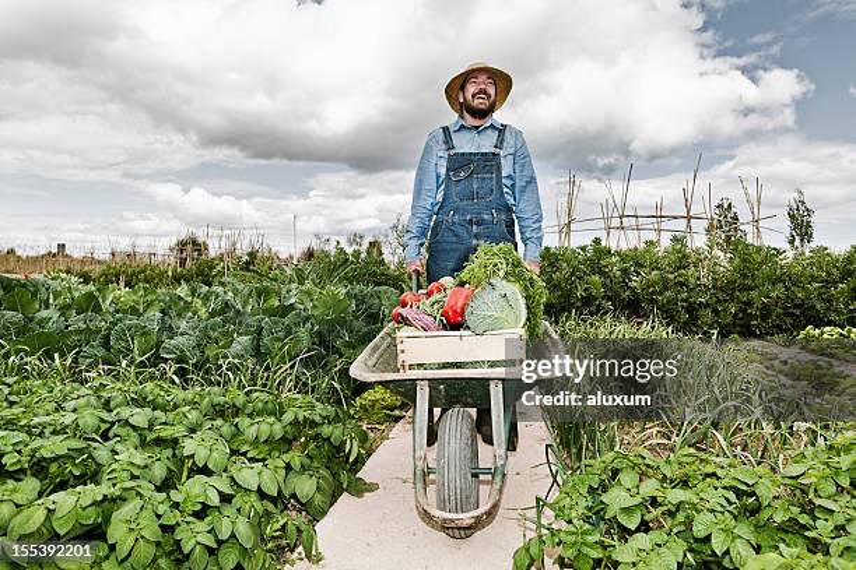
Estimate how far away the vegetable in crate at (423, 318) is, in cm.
275.0
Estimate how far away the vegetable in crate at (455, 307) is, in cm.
275.6
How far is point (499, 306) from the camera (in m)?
2.70
